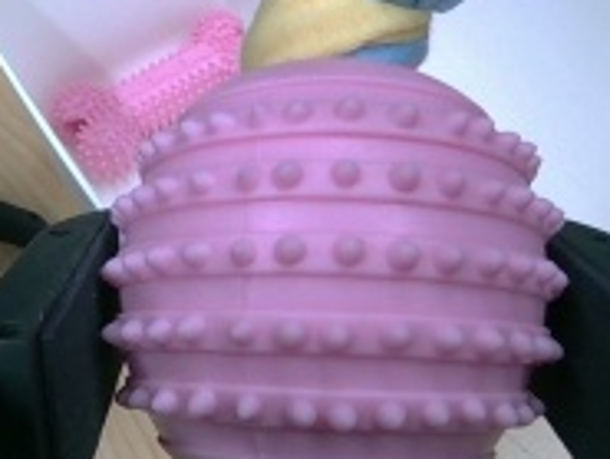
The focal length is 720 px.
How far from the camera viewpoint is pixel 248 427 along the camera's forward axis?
72mm

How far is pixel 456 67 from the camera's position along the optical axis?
326 millimetres

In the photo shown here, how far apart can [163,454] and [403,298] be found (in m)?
0.256

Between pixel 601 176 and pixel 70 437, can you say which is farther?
pixel 601 176

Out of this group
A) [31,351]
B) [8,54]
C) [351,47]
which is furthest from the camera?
[8,54]

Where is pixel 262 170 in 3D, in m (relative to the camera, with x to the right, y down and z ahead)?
(-0.005, -0.006, 0.074)

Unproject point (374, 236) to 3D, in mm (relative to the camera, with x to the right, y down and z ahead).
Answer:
(7, 1, 72)

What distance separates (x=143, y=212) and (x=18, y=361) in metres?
0.023

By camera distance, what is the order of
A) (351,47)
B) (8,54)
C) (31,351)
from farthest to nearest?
1. (8,54)
2. (351,47)
3. (31,351)

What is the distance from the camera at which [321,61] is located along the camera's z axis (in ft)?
0.272

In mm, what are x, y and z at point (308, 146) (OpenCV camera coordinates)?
(0, -9, 75)

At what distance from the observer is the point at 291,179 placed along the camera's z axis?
73 mm

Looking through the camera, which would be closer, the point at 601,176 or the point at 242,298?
the point at 242,298

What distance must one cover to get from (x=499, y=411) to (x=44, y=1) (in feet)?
1.043

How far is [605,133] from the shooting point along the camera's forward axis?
270 millimetres

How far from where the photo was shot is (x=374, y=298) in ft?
0.234

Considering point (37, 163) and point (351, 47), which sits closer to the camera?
point (351, 47)

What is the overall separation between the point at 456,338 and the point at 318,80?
0.032m

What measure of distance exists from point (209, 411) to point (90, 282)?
2.3 centimetres

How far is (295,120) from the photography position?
7.6cm

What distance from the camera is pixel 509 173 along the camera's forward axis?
8.5cm

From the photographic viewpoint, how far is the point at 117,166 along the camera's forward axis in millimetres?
349

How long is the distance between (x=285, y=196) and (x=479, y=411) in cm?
2.9
